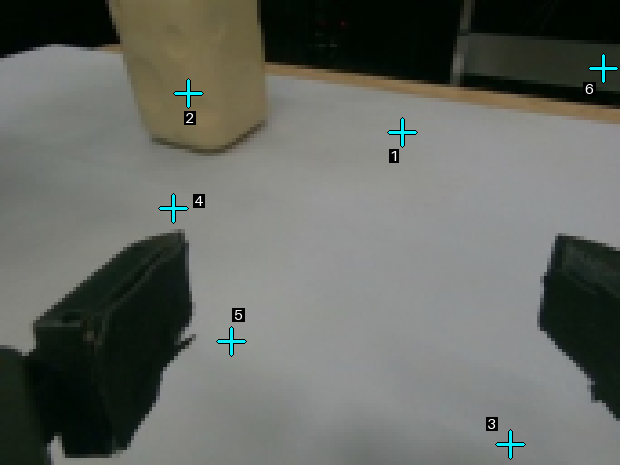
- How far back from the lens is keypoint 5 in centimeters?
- It's about 18.5 cm away.
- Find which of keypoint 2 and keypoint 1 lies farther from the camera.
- Keypoint 1 is the more distant one.
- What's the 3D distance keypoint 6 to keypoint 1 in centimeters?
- The distance is about 143.0 cm.
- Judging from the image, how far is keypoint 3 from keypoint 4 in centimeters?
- I get 21.8 cm.
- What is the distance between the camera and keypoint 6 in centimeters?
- About 135.5 cm from the camera.
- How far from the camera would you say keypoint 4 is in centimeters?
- Approximately 26.8 cm.
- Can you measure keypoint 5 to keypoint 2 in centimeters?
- Just about 18.5 cm.
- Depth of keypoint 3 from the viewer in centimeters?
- It's about 14.4 cm away.
